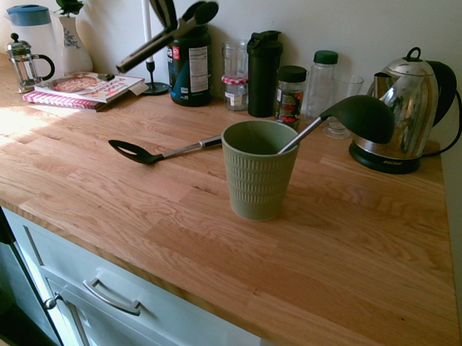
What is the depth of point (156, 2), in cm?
65.4
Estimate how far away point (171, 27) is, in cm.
68.3
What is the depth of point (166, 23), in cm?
68.1
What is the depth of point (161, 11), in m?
0.661
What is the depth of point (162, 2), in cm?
63.9
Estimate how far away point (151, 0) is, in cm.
65.7
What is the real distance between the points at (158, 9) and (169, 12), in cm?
2.4
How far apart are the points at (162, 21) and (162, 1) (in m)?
0.050
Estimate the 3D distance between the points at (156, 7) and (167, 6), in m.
0.031
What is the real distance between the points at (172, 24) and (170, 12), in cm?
2.7
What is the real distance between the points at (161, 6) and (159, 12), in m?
0.018
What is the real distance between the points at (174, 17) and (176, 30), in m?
0.029
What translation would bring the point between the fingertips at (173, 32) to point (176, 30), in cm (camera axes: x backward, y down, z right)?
0.7, -0.3, 0.6
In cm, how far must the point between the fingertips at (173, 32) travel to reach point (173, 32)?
1.1
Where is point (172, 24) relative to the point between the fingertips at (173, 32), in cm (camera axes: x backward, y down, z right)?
2.2, -0.9, 0.2
